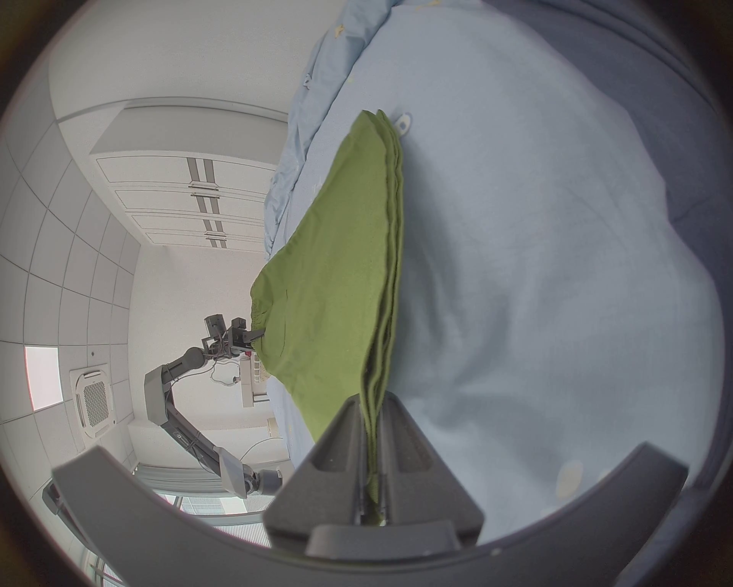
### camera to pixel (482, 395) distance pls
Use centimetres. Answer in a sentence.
The distance between the lens and pixel (482, 395) is 7.6 centimetres.

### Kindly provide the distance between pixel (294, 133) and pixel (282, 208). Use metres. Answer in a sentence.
Pixel (294, 133) and pixel (282, 208) are 0.349 metres apart.

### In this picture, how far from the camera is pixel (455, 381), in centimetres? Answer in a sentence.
The distance from the camera to pixel (455, 381) is 9.0 centimetres.

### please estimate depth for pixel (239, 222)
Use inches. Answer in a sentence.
Pixel (239, 222) appears at a camera distance of 65.5 inches.

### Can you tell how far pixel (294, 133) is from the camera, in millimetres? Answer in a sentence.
The z-distance from the camera to pixel (294, 133) is 455 millimetres.

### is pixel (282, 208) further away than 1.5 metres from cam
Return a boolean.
false

